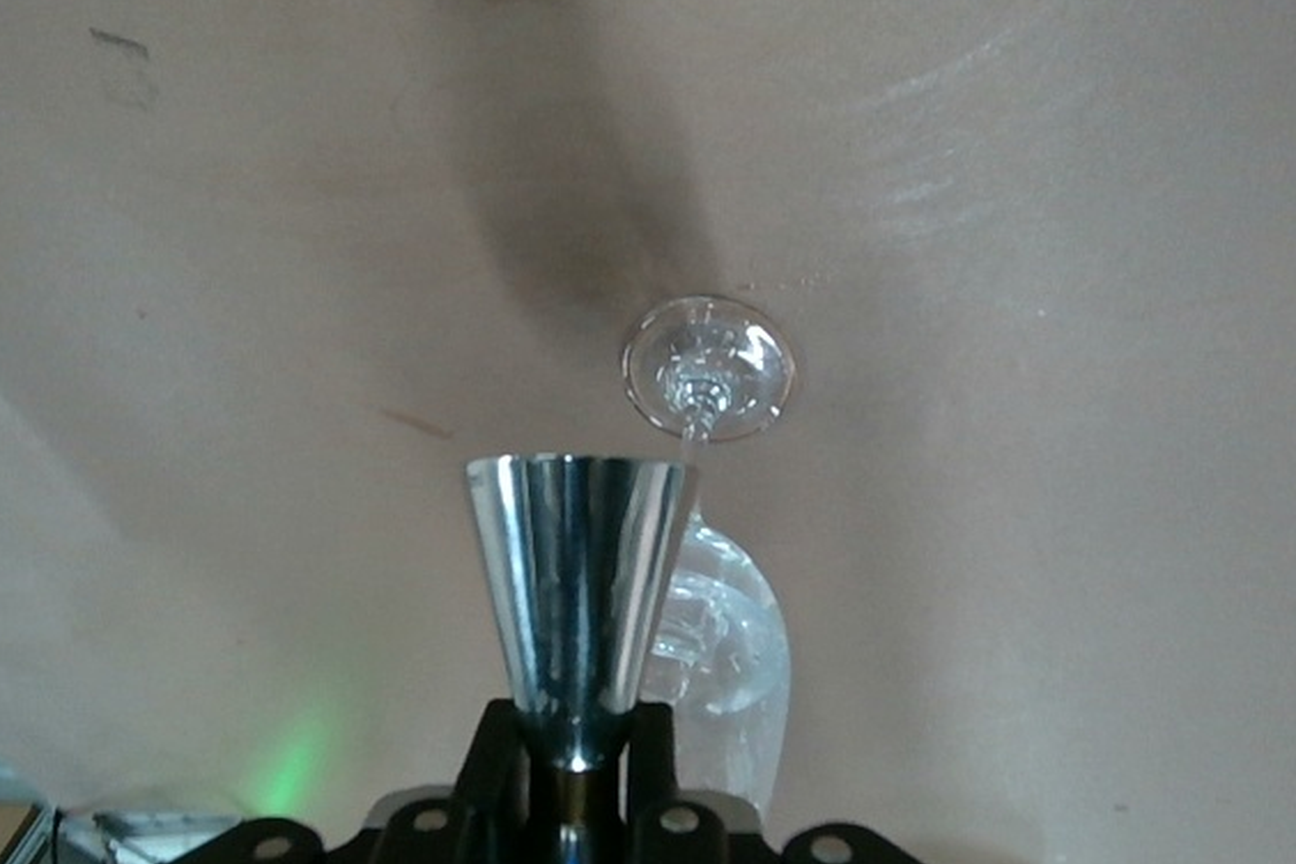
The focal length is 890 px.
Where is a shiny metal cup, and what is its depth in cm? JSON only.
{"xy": [582, 531], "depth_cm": 13.7}
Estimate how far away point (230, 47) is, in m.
0.30
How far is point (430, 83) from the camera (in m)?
0.29
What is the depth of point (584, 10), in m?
0.27
